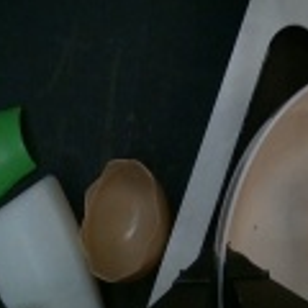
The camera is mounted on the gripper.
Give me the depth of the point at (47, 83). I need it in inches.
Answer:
Close to 7.6 in.
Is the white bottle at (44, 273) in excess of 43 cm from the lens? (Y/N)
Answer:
N
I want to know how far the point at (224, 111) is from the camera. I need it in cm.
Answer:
Somewhere near 15.2 cm.
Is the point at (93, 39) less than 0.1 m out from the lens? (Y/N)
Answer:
N
